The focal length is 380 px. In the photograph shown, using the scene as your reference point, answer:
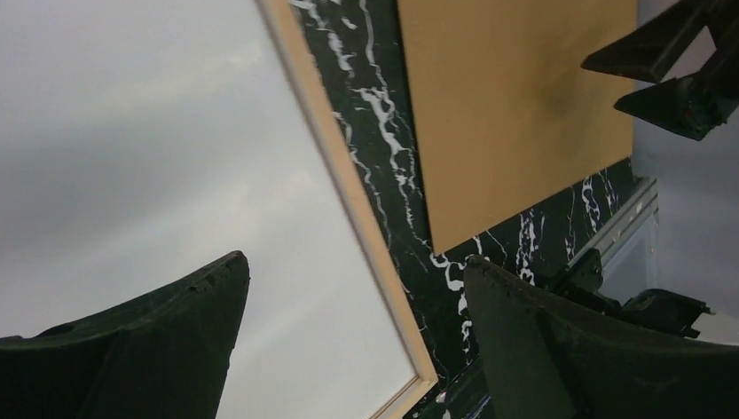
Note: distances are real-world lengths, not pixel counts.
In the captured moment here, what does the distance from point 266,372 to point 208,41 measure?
0.24 meters

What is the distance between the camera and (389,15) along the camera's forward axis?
308 mm

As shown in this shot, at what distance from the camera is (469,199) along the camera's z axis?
1.284ft

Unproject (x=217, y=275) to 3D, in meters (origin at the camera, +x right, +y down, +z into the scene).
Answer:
(-0.046, 0.020, 0.116)

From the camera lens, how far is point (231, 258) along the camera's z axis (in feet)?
0.43

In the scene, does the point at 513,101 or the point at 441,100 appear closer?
the point at 441,100

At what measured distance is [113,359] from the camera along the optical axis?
0.219 feet

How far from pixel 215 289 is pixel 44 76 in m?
0.17

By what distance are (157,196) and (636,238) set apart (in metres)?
0.72

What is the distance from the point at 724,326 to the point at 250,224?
48.0 cm

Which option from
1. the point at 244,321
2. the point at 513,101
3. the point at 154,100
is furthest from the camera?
the point at 513,101

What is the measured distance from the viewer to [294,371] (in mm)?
309

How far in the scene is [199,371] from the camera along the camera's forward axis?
102 mm

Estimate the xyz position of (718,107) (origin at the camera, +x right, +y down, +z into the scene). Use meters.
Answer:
(0.301, -0.088, 0.334)

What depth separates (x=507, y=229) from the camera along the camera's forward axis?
44.2 centimetres

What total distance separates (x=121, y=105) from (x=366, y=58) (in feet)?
0.57

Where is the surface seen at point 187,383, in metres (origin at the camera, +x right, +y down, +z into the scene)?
(-0.046, 0.044, 0.095)

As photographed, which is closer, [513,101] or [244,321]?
[244,321]

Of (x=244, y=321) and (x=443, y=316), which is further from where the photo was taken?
(x=443, y=316)

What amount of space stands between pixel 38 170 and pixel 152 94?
72mm

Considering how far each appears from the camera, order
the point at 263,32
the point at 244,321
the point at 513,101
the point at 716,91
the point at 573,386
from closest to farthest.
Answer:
the point at 573,386 < the point at 263,32 < the point at 244,321 < the point at 716,91 < the point at 513,101

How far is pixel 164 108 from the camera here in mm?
228

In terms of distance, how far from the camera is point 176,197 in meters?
0.24
